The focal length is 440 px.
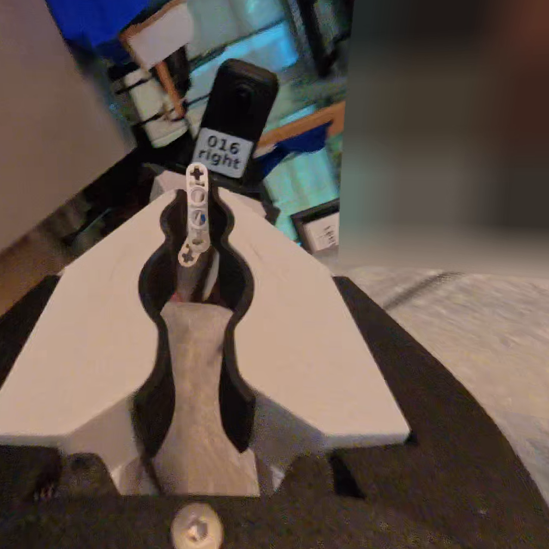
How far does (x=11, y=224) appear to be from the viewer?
18.0cm

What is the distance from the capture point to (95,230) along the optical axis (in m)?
2.42

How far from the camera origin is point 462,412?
0.08m

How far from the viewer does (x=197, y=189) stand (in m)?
0.14

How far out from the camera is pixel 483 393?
18.0cm

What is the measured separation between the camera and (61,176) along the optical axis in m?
0.26

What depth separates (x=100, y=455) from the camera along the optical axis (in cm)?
6.5

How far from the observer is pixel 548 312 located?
20.5 centimetres
